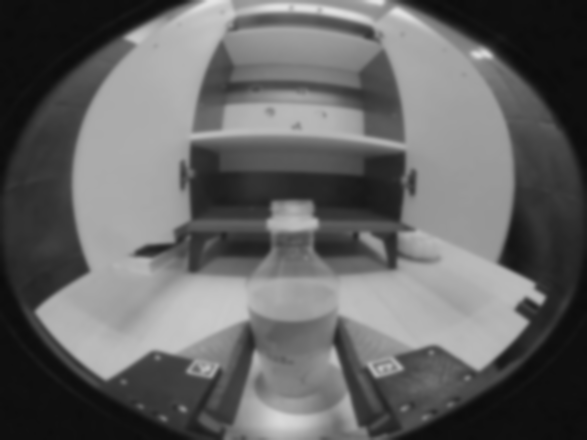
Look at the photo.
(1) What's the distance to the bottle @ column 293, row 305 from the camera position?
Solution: 94 mm
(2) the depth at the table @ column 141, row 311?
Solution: 226 mm
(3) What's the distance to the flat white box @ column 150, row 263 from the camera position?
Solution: 348 mm
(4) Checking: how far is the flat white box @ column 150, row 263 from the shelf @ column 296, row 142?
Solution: 444 mm
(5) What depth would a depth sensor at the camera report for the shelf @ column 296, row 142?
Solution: 374 mm
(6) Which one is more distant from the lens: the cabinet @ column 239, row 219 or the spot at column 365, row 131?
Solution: the spot at column 365, row 131
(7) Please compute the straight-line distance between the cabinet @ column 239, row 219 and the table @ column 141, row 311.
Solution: 287 mm
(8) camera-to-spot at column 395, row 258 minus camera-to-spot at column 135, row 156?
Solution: 236 mm
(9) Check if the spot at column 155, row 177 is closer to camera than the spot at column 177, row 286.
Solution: yes
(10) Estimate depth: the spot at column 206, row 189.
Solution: 454 mm
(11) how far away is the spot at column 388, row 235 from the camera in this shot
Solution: 416 mm
